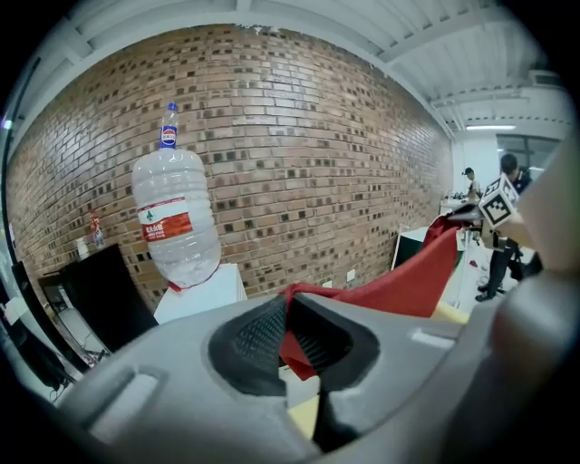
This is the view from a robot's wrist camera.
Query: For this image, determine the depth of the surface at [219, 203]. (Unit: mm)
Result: 642
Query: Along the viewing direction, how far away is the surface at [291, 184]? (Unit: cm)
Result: 75.4
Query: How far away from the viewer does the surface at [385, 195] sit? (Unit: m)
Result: 1.083
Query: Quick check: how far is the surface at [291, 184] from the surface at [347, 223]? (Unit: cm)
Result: 51.7
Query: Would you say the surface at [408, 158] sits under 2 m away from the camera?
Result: Yes.
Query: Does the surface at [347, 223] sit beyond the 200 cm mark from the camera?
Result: No.
